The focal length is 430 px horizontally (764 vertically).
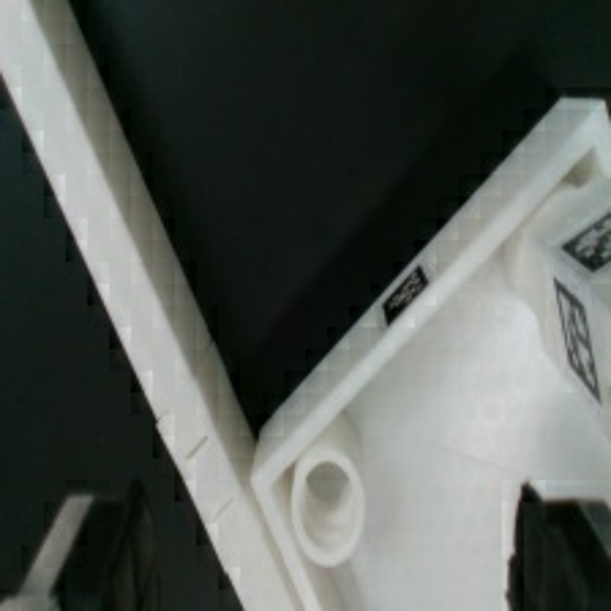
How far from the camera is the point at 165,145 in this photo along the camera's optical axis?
200mm

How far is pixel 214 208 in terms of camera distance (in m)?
0.203

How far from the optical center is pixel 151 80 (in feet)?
0.643

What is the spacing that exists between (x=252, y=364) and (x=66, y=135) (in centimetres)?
9.7

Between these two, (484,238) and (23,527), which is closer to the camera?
(484,238)

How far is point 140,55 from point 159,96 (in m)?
0.013

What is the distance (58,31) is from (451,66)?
0.542ft

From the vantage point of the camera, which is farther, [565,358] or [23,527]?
[23,527]

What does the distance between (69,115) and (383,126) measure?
0.130m

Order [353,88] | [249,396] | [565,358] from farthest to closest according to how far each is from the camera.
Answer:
1. [249,396]
2. [353,88]
3. [565,358]

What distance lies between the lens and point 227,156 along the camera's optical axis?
0.199 m

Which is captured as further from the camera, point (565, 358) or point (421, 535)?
point (421, 535)

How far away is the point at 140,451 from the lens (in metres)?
0.222

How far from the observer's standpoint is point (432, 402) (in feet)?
0.680

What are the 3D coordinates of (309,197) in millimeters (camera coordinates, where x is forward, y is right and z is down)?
(200, 0, -27)

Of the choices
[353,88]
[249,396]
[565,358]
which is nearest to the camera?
[565,358]

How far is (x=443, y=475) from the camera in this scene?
0.213m

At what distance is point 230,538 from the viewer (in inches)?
7.69

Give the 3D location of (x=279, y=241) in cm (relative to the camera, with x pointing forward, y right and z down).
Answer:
(20.4, -1.4, -1.6)

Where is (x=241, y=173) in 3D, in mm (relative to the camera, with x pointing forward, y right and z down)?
(200, -32, -33)

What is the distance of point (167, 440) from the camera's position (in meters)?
0.189

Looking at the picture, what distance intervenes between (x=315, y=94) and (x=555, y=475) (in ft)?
0.504
